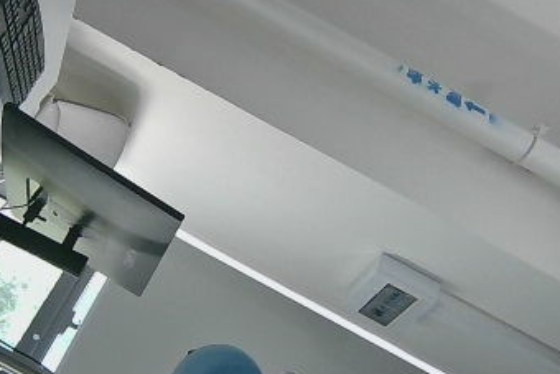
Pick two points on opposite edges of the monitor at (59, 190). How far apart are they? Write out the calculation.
True size: about 31.6 cm
Edge pixels: (2, 153), (161, 256)
Size in the image = sqrt((161 - 2)^2 + (256 - 153)^2) = 189 px
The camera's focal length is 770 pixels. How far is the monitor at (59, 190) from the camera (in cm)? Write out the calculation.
Depth = focal length * true size / size in the image = 770 * 31.6 / 189 = 128.7 cm
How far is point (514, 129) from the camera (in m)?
2.609
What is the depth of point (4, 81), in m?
1.476
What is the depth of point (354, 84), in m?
2.677
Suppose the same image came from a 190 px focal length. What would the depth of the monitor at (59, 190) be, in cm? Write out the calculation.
Depth = focal length * true size / size in the image = 190 * 31.6 / 189 = 31.8 cm
